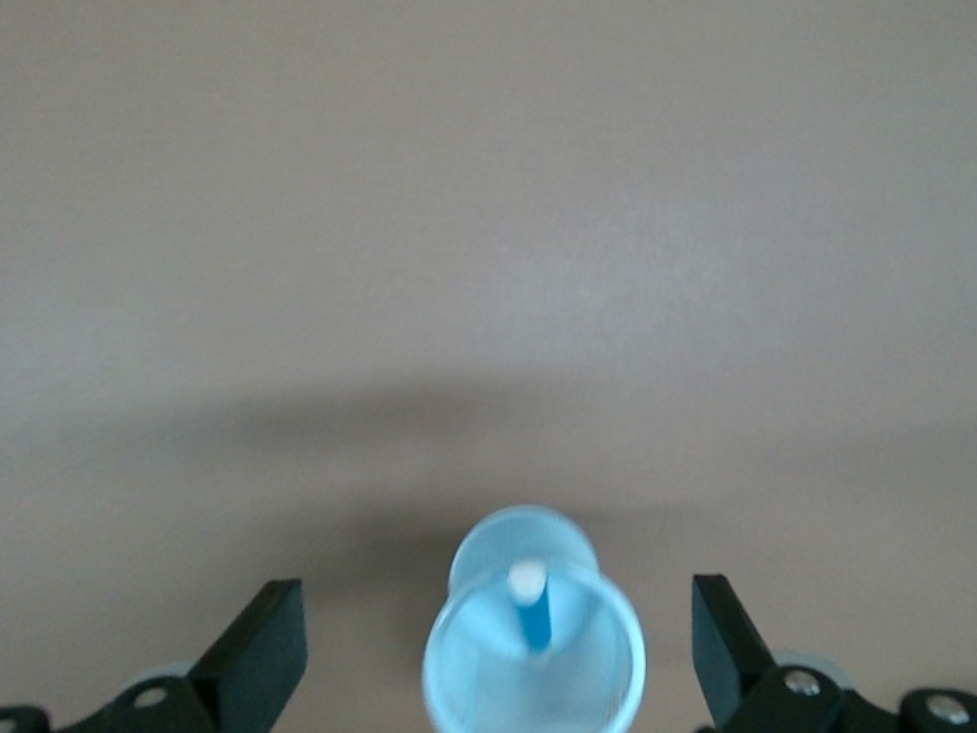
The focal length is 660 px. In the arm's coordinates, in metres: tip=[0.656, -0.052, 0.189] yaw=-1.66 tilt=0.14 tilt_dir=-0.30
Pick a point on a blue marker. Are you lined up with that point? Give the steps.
Blue marker: pixel (528, 578)
Where the gripper would land: (508, 465)
Gap right in the image ≈ 0.010 m
Gap up in the image ≈ -0.028 m
Image right, in the arm's axes = (cos(yaw), sin(yaw)) = (cos(-1.66), sin(-1.66)) = (-0.089, -0.996)
Image up, in the arm's axes = (-sin(yaw), cos(yaw)) = (0.996, -0.089)
Move = gap right · image right + gap up · image up = 0.010 · (-0.089, -0.996) + (-0.028) · (0.996, -0.089) = (-0.029, -0.007) m
New position = tip + move = (0.656, -0.052) + (-0.029, -0.007) = (0.627, -0.059) m
Length of the move = √((-0.029)² + (-0.007)²) = 0.030 m
Lined up (within 0.02 m)? 0.030 ≥ 0.02, so no
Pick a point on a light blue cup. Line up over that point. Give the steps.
Light blue cup: pixel (535, 645)
Where the gripper would land: (508, 465)
Gap right in the image ≈ 0.013 m
Gap up in the image ≈ -0.091 m
Image right, in the arm's axes = (cos(yaw), sin(yaw)) = (cos(-1.66), sin(-1.66)) = (-0.089, -0.996)
Image up, in the arm's axes = (-sin(yaw), cos(yaw)) = (0.996, -0.089)
Move = gap right · image right + gap up · image up = 0.013 · (-0.089, -0.996) + (-0.091) · (0.996, -0.089) = (-0.092, -0.005) m
New position = tip + move = (0.656, -0.052) + (-0.092, -0.005) = (0.564, -0.057) m
Length of the move = √((-0.092)² + (-0.005)²) = 0.092 m
Lined up already (within 0.02 m)? 0.092 ≥ 0.02, so no
